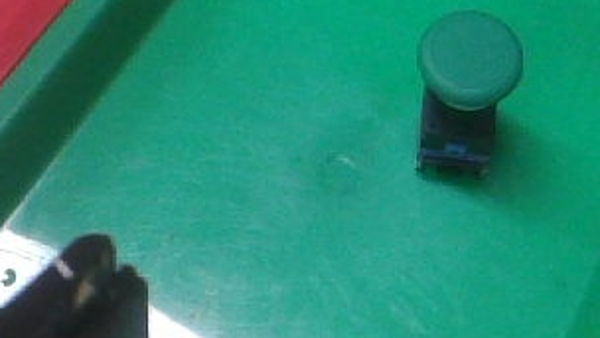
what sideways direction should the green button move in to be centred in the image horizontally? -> Left
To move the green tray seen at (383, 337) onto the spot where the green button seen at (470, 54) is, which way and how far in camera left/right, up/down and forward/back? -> 3.0 cm right; 10.6 cm up; 2.2 cm back
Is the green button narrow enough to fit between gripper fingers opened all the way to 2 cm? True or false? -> False
